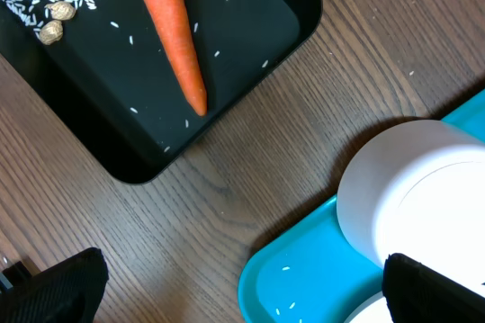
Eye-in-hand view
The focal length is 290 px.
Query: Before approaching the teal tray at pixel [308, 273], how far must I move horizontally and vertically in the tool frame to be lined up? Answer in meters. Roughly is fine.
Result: 0.05 right; 0.12 down
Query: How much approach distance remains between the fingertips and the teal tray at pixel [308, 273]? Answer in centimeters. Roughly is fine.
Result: 11
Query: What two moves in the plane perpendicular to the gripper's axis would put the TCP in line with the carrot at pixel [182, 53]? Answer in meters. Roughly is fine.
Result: 0.05 left; 0.05 up
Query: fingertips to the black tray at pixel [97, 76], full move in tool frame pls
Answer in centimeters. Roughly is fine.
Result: 12 left; 3 up; 17 forward
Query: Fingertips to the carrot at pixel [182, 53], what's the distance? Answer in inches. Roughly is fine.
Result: 7
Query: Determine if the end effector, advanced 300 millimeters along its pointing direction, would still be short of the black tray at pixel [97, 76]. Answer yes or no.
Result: no
